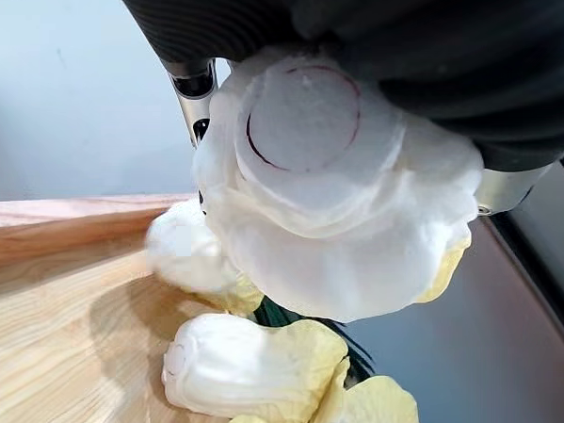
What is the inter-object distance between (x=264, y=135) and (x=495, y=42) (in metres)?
0.048

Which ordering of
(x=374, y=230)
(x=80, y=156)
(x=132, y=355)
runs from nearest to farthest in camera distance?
1. (x=374, y=230)
2. (x=132, y=355)
3. (x=80, y=156)

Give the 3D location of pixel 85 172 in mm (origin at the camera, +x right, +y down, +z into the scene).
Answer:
(-428, -83, 639)

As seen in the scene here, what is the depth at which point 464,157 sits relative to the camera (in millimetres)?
67

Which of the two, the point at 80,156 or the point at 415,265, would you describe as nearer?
the point at 415,265

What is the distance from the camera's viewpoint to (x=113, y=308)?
0.679 feet

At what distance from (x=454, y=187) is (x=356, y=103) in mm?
31

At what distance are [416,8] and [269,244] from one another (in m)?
0.060

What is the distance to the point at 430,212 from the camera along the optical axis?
0.071 meters

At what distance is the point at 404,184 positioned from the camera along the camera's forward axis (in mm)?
69

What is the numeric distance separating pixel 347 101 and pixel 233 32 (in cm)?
3.5

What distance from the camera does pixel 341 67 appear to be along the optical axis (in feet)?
0.218

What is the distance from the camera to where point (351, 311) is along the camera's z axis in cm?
7.7

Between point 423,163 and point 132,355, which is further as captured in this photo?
point 132,355

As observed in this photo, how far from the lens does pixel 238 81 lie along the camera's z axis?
0.083 meters

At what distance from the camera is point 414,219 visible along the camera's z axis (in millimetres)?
70

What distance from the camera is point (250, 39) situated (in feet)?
0.255

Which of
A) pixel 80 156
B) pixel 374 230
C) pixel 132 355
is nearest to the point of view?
pixel 374 230

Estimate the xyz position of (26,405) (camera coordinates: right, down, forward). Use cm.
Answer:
(-12.8, 9.7, 14.1)

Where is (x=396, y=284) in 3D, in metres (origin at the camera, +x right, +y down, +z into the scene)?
(0.029, 0.019, 0.071)

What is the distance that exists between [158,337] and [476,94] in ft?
0.761

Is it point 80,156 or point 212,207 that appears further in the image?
point 80,156

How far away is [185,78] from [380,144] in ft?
0.253
